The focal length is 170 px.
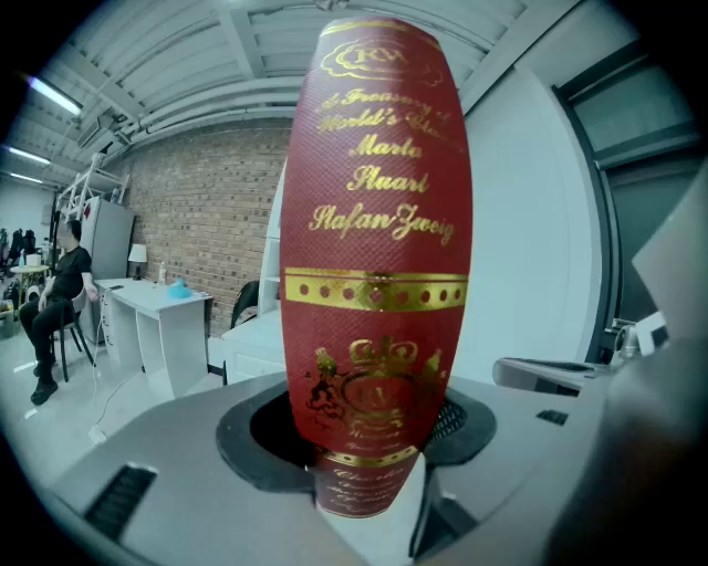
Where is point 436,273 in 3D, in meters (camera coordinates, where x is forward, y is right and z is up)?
(0.050, 0.026, 0.004)

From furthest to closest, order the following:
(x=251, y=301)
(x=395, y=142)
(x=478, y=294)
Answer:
1. (x=251, y=301)
2. (x=478, y=294)
3. (x=395, y=142)

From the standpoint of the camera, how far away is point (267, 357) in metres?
0.66

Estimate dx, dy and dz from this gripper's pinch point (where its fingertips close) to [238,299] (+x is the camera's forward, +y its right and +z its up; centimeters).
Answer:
(68.1, -63.4, -2.4)

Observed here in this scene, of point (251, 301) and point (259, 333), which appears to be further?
point (251, 301)

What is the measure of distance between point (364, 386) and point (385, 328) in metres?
0.02

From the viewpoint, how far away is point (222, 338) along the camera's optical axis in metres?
0.64

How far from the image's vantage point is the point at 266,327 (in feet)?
2.80

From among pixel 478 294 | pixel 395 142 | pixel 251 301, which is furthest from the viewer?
pixel 251 301

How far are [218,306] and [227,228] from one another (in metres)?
0.70

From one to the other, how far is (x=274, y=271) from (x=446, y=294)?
1.23 m

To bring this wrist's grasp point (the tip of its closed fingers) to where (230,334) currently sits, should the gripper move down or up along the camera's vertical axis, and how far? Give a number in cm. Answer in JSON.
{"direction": "down", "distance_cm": 18.5}

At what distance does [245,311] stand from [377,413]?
61.66 inches

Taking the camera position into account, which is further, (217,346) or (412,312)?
(217,346)

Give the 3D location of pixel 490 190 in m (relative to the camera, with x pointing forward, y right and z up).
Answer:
(0.753, 0.801, 0.559)

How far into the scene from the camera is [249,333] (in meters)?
0.74

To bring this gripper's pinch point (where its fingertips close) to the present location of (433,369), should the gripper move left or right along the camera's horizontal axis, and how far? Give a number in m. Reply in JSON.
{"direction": "right", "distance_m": 0.021}

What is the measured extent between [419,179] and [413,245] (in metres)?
0.02

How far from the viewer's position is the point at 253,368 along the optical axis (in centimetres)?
65.9

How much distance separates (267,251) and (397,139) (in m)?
1.10

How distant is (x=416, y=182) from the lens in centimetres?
4.4

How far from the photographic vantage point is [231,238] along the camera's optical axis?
48.01 inches

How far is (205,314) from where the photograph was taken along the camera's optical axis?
1.24 metres

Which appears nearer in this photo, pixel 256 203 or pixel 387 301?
pixel 387 301

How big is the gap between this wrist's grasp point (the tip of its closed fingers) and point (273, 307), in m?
1.24

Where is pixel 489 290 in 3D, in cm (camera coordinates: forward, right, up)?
(70.9, 67.4, -2.8)

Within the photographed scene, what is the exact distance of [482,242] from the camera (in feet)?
2.60
